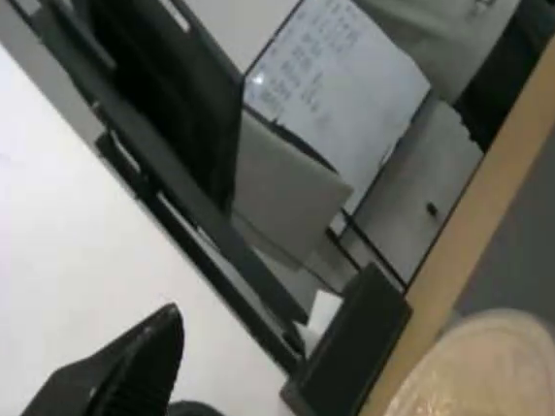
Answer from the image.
- What's farther from the viewpoint: the point at (422,132) or the point at (100,204)?
- The point at (422,132).
- the depth at the point at (368,186)?
- 9.4 feet.
- The point at (426,366) and the point at (514,399): which of them is farther from the lens?
- The point at (426,366).
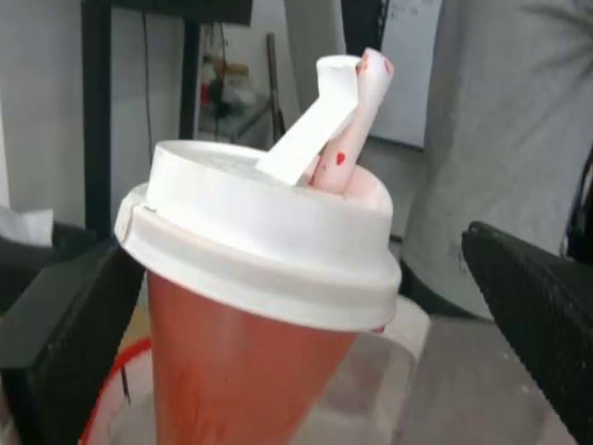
- What's farther from the viewpoint: the point at (375,11) or the point at (216,101)?
- The point at (216,101).
- the depth at the point at (40,68)?
- 2.2 feet.
- The point at (289,15) and the point at (253,42): which of them is farther from the lens?
- The point at (253,42).
